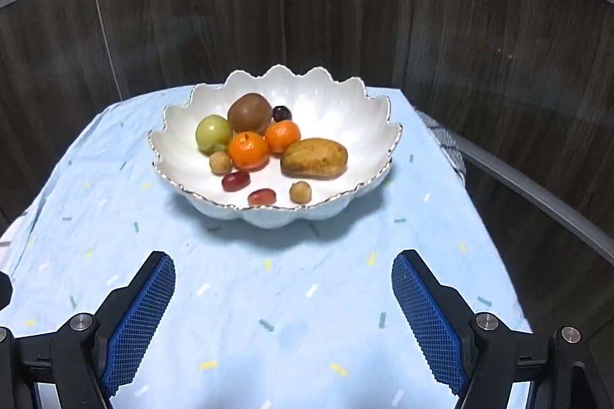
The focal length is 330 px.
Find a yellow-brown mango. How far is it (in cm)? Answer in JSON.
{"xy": [314, 159], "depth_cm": 35.4}
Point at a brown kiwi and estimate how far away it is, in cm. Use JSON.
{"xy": [249, 113], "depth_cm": 41.5}
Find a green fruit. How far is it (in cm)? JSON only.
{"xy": [213, 132], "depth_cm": 38.9}
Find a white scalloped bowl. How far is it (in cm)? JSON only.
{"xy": [332, 113], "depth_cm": 44.1}
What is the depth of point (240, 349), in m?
0.226
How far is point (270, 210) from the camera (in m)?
0.257
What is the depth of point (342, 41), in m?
0.655
